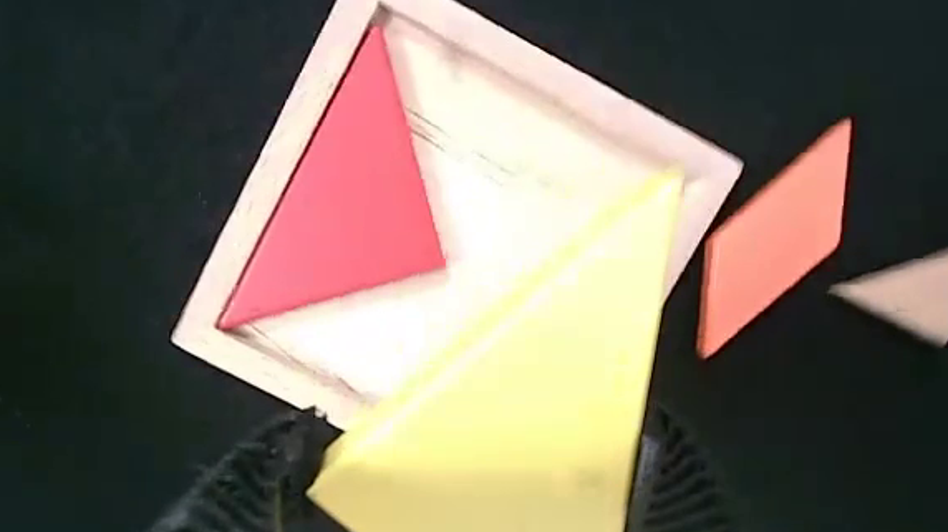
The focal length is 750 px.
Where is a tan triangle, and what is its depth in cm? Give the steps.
Location: (917, 290)
Edges: (901, 264), (925, 340)
Size in pixels = sqrt((925 - 901)**2 + (340 - 264)**2) = 80 px
Physical size ~ 2.3 cm
Distance from the camera = focal length * physical size / size in pixels = 750 * 2.3 / 80 = 21.6 cm
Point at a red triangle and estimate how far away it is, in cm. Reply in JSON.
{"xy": [340, 206], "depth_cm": 21.7}
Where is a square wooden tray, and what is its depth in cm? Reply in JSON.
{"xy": [496, 189], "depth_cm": 21.8}
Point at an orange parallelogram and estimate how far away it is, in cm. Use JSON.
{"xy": [773, 237], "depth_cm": 21.3}
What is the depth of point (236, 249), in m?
0.220
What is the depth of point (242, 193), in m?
0.218
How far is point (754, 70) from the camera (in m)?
0.215
